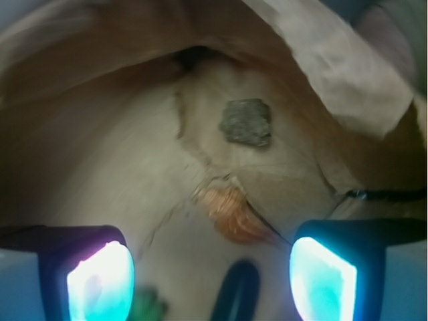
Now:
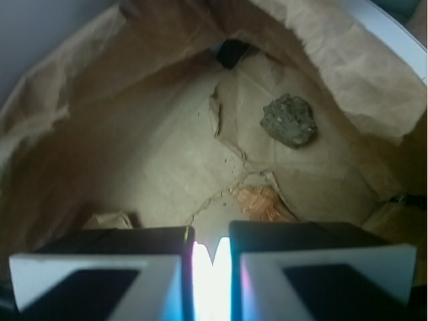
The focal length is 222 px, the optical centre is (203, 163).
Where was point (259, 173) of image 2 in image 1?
[223, 178]
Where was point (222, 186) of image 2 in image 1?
[184, 195]
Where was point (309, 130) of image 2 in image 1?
[269, 132]
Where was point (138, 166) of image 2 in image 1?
[86, 178]
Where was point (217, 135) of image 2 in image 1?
[177, 138]
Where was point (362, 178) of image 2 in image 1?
[320, 176]
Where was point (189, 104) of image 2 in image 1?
[144, 107]
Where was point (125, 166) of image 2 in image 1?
[69, 179]
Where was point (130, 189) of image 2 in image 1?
[75, 206]
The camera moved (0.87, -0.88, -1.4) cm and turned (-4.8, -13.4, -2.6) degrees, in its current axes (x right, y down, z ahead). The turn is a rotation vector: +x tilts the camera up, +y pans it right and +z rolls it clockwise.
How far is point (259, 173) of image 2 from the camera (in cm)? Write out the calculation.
In image 1: (223, 178)
Lens distortion: small
With the camera's turn undone = (223, 178) rotated by (4.8, 13.4, 2.6) degrees = (277, 162)
Shift in x = 277 - 259 = 18 px
Pixels from centre = 277 - 203 = 74 px
Depth = (focal length · move right - pixels from centre · move ahead) / shift = (222 · 0.87 - 74 · (-1.4)) / 18 = (193.14 - (-103.6)) / 18 = 296.74 / 18 = 16.5 cm
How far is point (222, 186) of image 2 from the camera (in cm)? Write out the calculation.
In image 1: (184, 195)
Lens distortion: small
With the camera's turn undone = (184, 195) rotated by (4.8, 13.4, 2.6) degrees = (235, 177)
Shift in x = 235 - 222 = 13 px
Pixels from centre = 235 - 203 = 32 px
Depth = (focal length · move right - pixels from centre · move ahead) / shift = (222 · 0.87 - 32 · (-1.4)) / 13 = (193.14 - (-44.8)) / 13 = 237.94 / 13 = 18.3 cm
